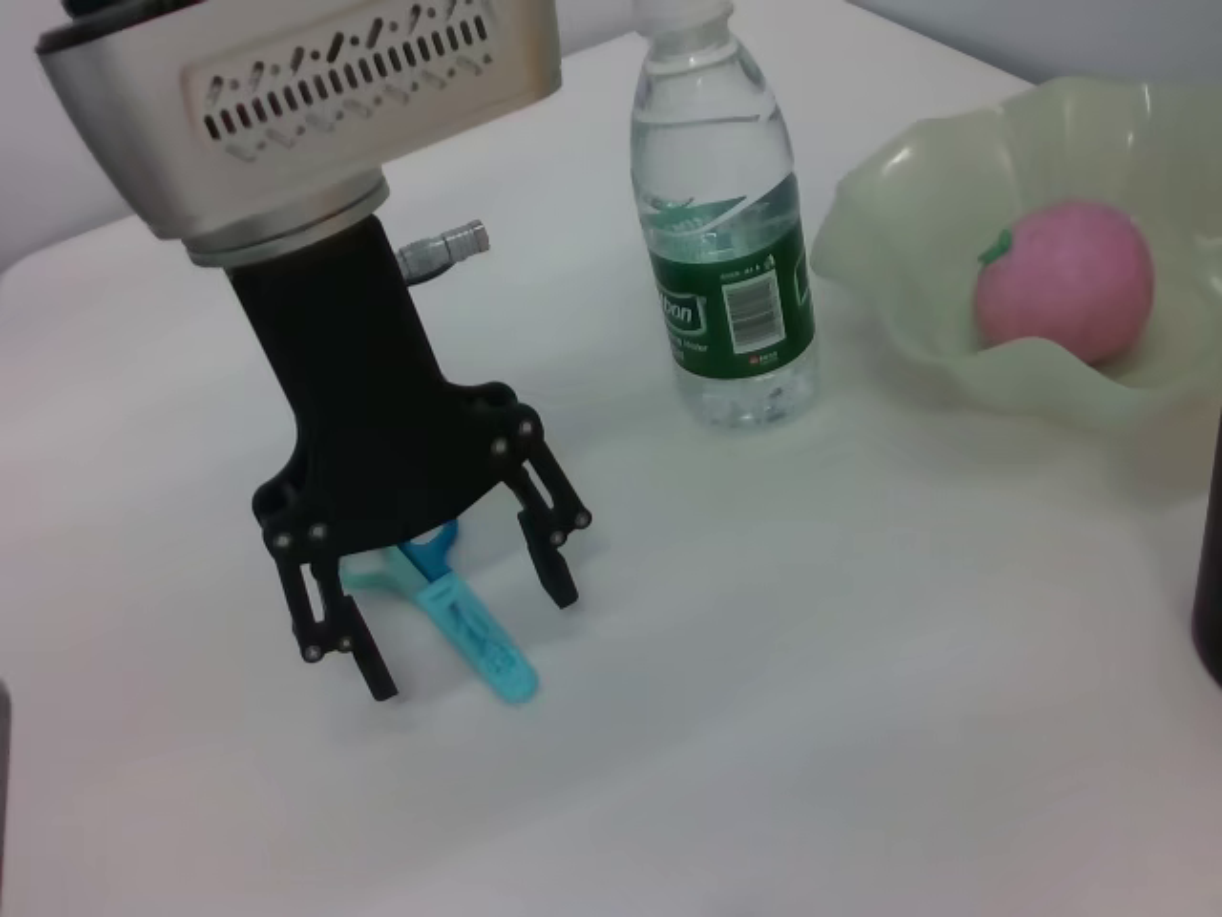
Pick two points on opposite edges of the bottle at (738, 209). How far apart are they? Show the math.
Real size ~ 5.8 cm
Edge pixels: (640, 221), (799, 202)
Apparent size = sqrt((799 - 640)**2 + (221 - 202)**2) = 160 px
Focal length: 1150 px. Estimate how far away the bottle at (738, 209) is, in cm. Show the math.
Distance = focal length * real size / apparent size = 1150 * 5.8 / 160 = 41.7 cm
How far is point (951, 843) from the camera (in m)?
0.316
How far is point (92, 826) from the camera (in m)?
0.385
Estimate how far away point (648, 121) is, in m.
0.406
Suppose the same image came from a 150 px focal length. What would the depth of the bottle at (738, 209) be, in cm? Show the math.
Distance = focal length * real size / apparent size = 150 * 5.8 / 160 = 5.4 cm
